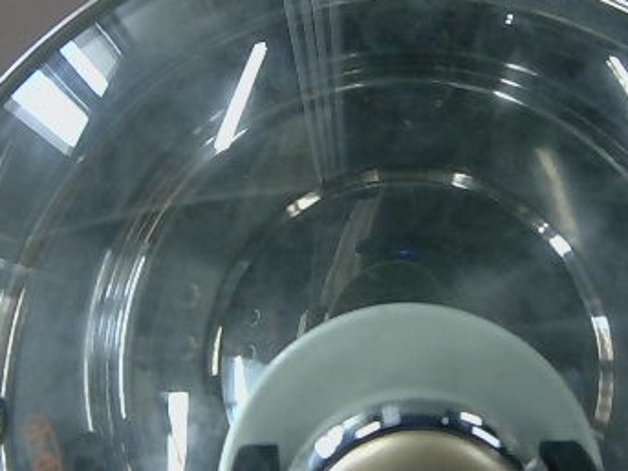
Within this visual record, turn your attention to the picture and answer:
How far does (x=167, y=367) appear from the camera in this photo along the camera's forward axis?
0.230 m

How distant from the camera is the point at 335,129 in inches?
8.88

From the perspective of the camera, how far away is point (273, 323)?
23.7 cm

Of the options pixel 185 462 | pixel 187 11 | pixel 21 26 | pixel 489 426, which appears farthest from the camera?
pixel 21 26

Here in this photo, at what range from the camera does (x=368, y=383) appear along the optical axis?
0.145 metres

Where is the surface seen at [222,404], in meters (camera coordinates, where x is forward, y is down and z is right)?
(0.233, 0.045, -0.024)

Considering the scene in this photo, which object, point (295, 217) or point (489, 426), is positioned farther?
point (295, 217)

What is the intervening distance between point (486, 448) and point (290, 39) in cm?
11.9

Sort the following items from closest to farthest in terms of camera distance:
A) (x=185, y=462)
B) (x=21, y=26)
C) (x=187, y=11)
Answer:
1. (x=187, y=11)
2. (x=185, y=462)
3. (x=21, y=26)

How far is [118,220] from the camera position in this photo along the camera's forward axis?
221 mm

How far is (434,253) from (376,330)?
8.7cm

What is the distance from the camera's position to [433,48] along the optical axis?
21.2 centimetres

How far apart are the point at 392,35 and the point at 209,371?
0.334ft

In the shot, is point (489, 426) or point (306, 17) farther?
point (306, 17)

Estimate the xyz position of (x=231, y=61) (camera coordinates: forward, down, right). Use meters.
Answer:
(0.212, -0.044, -0.021)

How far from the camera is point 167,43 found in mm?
204

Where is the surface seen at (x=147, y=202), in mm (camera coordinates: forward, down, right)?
(223, -9, -43)

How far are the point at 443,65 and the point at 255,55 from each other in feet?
0.159

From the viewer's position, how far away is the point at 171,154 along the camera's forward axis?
0.724ft

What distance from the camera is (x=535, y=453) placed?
0.479 feet

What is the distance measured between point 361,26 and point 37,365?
0.383ft

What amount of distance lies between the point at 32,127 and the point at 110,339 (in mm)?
59
